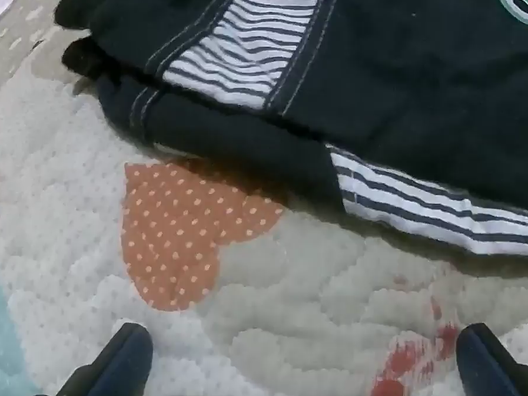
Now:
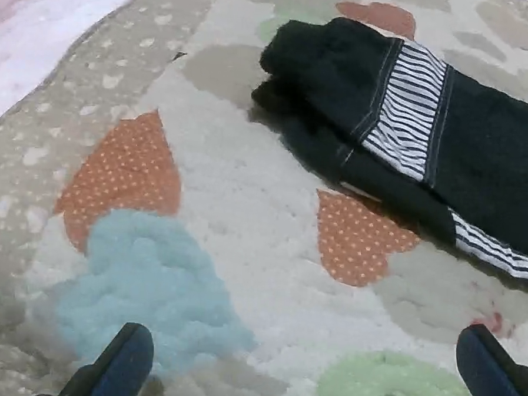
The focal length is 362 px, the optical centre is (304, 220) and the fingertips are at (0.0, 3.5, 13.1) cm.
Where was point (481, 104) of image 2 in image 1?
out of view
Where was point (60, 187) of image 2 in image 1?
out of view
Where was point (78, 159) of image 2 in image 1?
out of view
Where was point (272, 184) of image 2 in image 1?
[76, 172]
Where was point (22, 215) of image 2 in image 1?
out of view
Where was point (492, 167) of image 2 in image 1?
[427, 59]
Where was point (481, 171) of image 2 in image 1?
[403, 69]
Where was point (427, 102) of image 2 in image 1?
out of view
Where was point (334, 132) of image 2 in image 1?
[132, 74]
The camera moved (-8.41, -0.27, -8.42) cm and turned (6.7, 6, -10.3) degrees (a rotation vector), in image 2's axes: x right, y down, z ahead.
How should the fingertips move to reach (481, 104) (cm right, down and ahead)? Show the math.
Match in image 1: out of view, so can't triangulate
Depth by eye ≈ 24.3 cm
Right of the camera ≈ 13.5 cm
Down from the camera ≈ -8.8 cm
From the fingertips = (right, down, depth) - fingertips = (13.5, -8.8, 24.3) - (0.0, 3.5, 13.1) = (13.5, -12.3, 11.2) cm
Is that point where the fingertips would close? no
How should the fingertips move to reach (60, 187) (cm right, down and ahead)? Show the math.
Match in image 1: out of view, so can't triangulate
Depth by eye ≈ 16.5 cm
Right of the camera ≈ -13.4 cm
Down from the camera ≈ -1.8 cm
From the fingertips = (right, down, depth) - fingertips = (-13.4, -1.8, 16.5) - (0.0, 3.5, 13.1) = (-13.4, -5.3, 3.4) cm
Is that point where the fingertips would close? no
